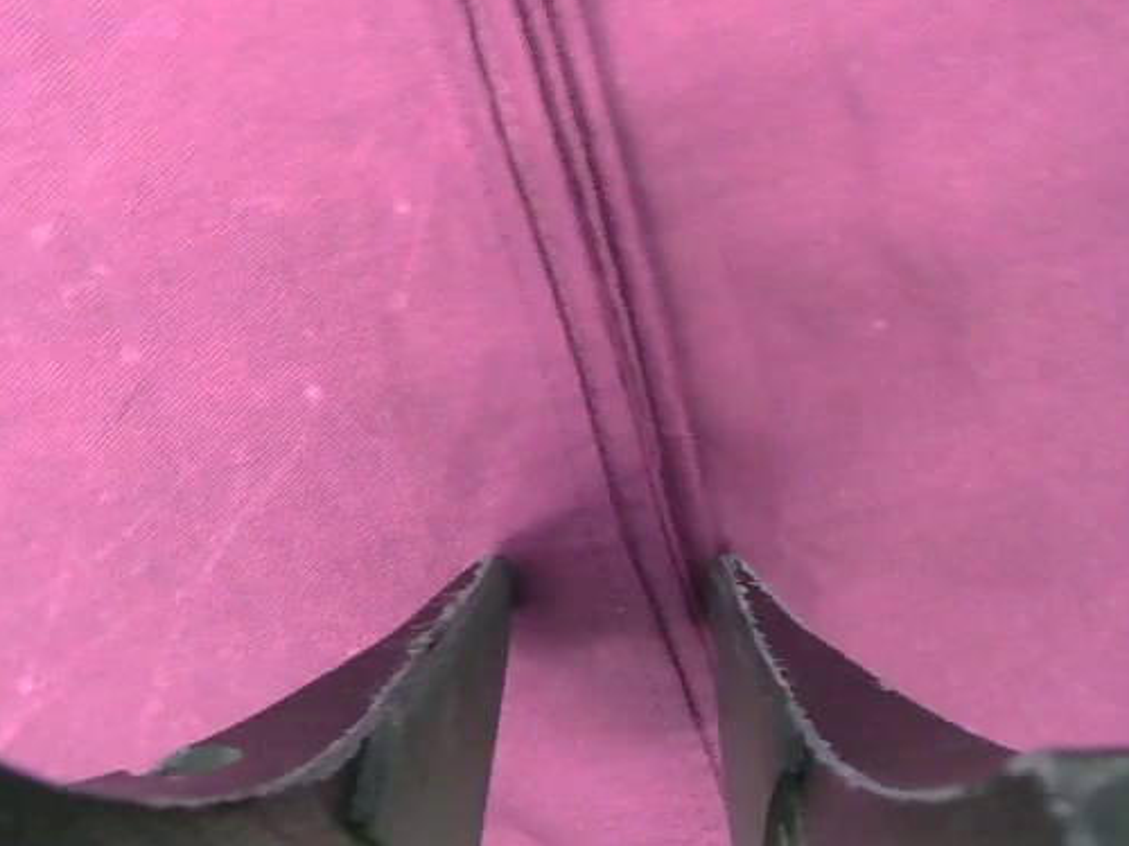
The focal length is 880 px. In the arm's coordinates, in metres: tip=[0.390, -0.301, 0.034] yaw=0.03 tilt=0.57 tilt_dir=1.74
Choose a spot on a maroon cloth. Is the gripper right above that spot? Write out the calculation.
Maroon cloth: pixel (879, 235)
Spot straight below the gripper: (621, 535)
Error right in the image ≈ 0.043 m
Error up in the image ≈ 0.055 m
Image right, in the arm's axes = (cos(yaw), sin(yaw)) = (cos(0.03), sin(0.03)) = (1.000, 0.030)
Image up, in the arm's axes = (-sin(yaw), cos(yaw)) = (-0.030, 1.000)
Move = error right × image right + error up × image up = 0.043 × (1.000, 0.030) + 0.055 × (-0.030, 1.000) = (0.041, 0.056) m
New position = tip + move = (0.390, -0.301) + (0.041, 0.056) = (0.431, -0.245) m
Distance to move = √(0.041² + 0.056²) = 0.069 m
Lined up (within 0.02 m)? 0.069 ≥ 0.02, so no
